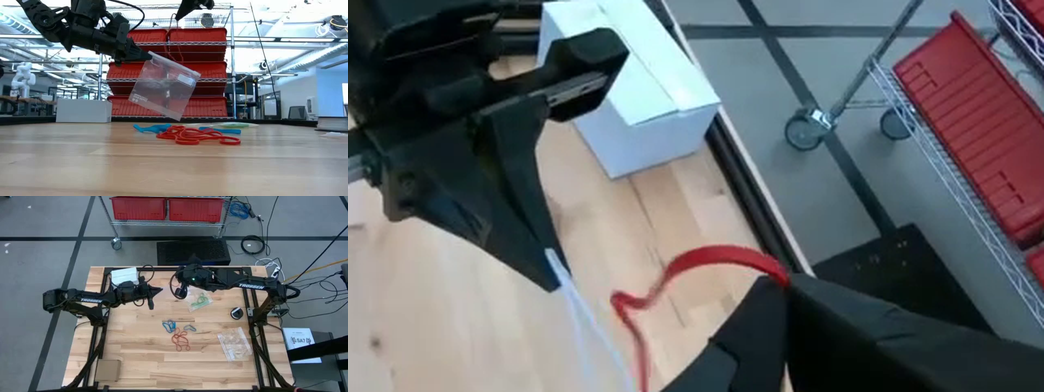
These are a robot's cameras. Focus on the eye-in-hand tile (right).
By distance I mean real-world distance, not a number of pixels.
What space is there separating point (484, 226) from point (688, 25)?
175.7cm

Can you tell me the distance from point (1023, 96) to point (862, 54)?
1041 millimetres

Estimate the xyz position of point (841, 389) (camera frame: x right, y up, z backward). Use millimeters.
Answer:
(17, -23, -61)

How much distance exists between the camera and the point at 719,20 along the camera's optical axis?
194.0cm

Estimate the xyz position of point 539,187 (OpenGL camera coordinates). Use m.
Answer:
(-0.068, 0.003, -0.233)

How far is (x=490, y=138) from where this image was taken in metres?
0.228

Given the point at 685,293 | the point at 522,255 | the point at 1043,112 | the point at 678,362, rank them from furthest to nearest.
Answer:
the point at 1043,112 > the point at 685,293 > the point at 678,362 > the point at 522,255

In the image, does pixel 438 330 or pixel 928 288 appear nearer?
pixel 438 330

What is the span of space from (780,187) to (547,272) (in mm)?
1361

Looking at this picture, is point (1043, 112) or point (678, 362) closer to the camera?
point (678, 362)

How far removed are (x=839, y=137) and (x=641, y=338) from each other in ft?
4.875

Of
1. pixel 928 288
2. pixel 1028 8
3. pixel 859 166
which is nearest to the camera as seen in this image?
pixel 928 288

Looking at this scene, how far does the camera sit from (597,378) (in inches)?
15.65

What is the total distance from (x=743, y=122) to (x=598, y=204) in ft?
4.003

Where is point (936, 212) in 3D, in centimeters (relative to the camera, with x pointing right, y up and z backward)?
(81.0, -5.4, -171.2)

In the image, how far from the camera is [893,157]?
1.800 meters

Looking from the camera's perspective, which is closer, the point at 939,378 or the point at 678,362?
the point at 939,378

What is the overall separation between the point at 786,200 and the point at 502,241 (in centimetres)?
135.1

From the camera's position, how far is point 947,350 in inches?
2.27

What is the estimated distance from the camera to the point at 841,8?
2280 millimetres

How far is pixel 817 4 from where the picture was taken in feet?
7.351

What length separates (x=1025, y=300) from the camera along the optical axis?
1.098 meters

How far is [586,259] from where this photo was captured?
1.478ft
